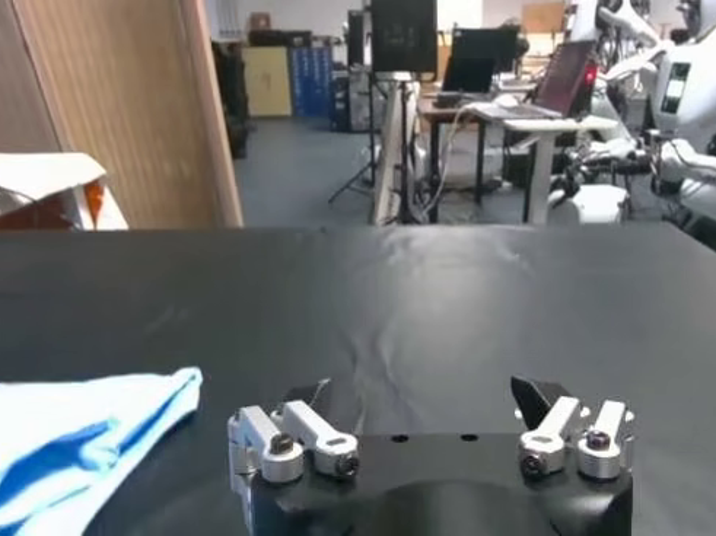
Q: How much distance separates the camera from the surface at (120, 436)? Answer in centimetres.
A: 31.5 centimetres
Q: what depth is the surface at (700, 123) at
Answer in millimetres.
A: 1498 millimetres
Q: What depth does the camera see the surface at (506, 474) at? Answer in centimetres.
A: 13.5 centimetres
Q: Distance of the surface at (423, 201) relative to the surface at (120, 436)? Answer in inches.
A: 87.1 inches
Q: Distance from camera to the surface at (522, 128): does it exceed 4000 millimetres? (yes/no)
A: No
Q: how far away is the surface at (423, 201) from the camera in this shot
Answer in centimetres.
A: 242.6 centimetres
